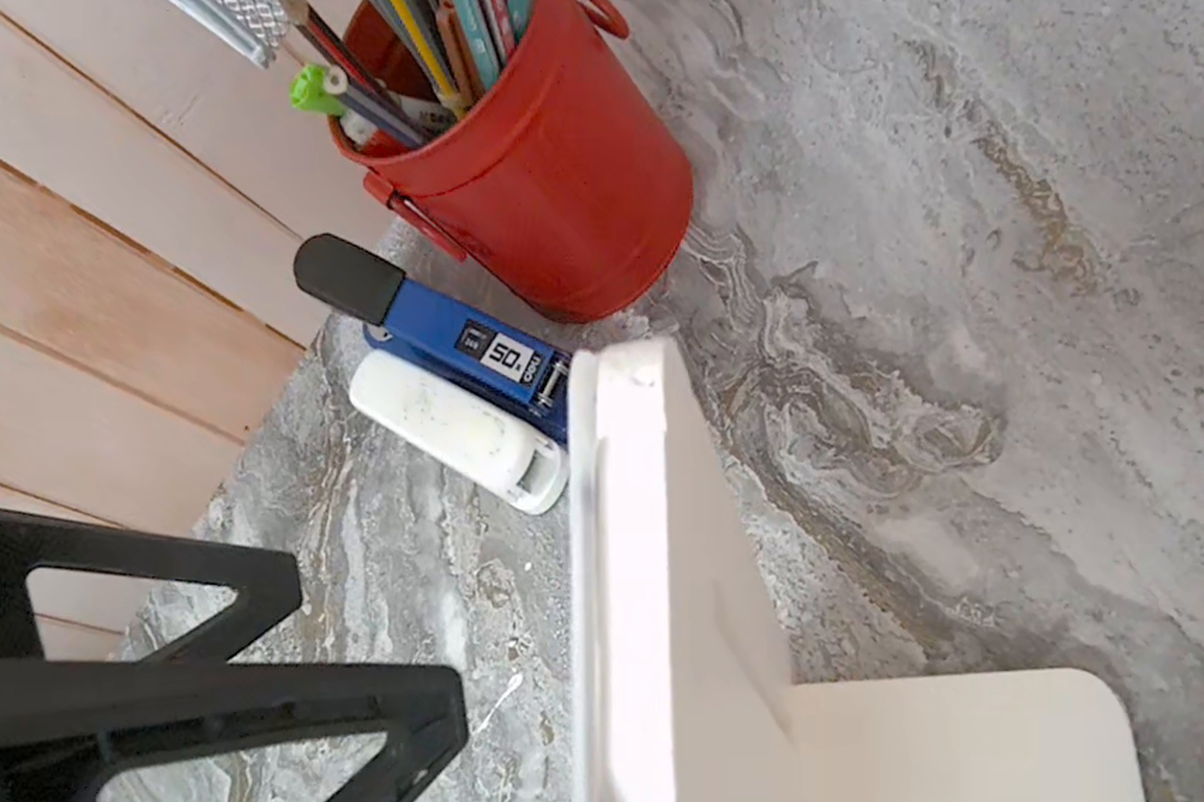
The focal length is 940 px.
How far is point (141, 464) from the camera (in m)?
0.537
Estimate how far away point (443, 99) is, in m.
0.342
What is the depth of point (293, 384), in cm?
50.0
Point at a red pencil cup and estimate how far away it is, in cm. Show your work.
Pixel: (550, 190)
Edges: (442, 246), (630, 80)
Size in the image = √((630 − 442)² + (246 − 80)²) = 251 px
Physical size ≈ 9.0 cm
Depth = focal length × physical size ÷ size in the image = 940 × 9.0 ÷ 251 = 33.7 cm
